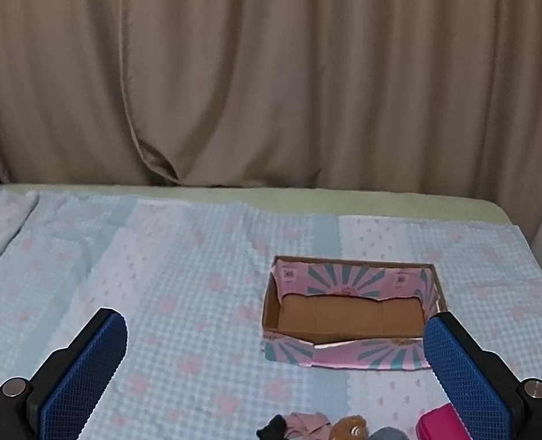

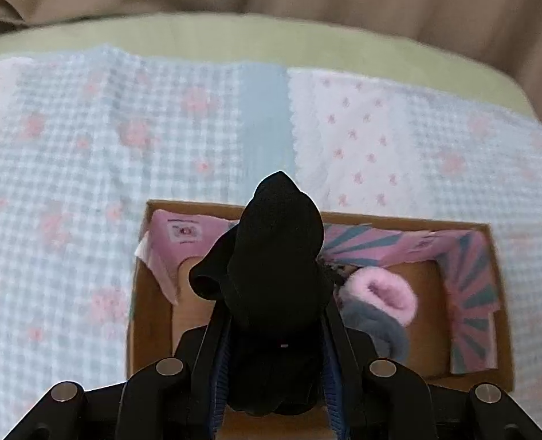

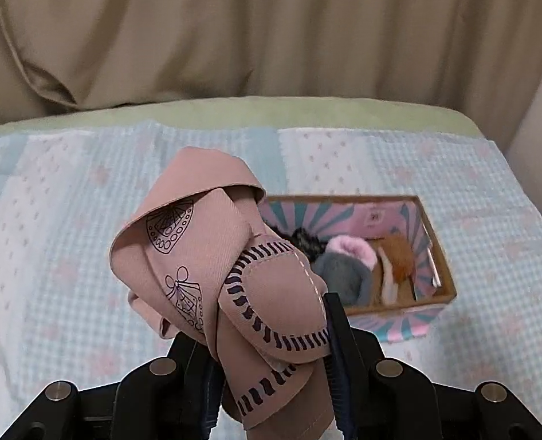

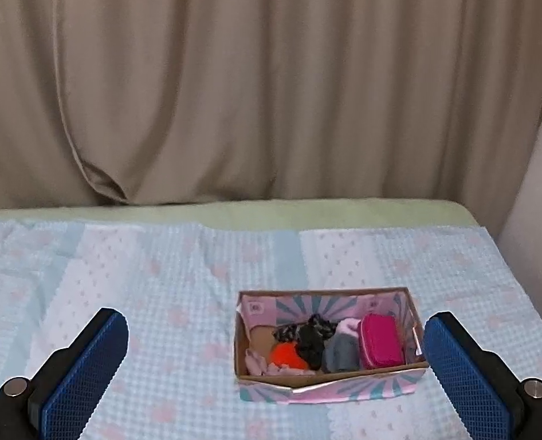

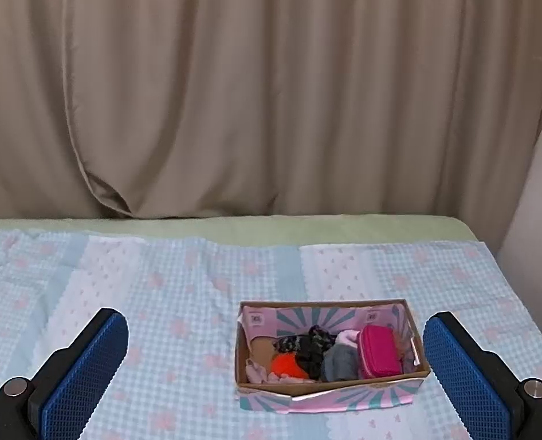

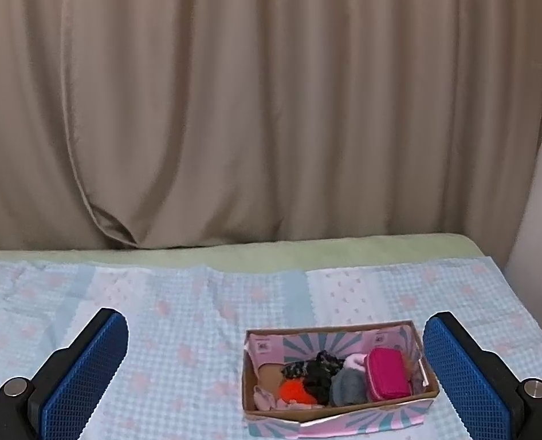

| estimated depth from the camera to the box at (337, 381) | 55 cm |
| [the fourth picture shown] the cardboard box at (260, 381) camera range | 49 cm |
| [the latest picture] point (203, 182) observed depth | 93 cm |
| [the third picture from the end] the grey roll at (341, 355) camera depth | 55 cm |
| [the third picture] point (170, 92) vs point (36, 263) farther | point (170, 92) |
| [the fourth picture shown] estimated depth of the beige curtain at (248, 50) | 77 cm |
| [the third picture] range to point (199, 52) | 73 cm |
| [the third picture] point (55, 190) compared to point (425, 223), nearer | point (425, 223) |
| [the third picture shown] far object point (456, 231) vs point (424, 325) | point (456, 231) |
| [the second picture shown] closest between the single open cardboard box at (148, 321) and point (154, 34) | the single open cardboard box at (148, 321) |
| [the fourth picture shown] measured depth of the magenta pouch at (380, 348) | 54 cm |
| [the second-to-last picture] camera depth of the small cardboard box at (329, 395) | 51 cm |
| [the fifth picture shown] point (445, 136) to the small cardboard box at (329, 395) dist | 83 cm |
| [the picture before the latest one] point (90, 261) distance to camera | 83 cm |
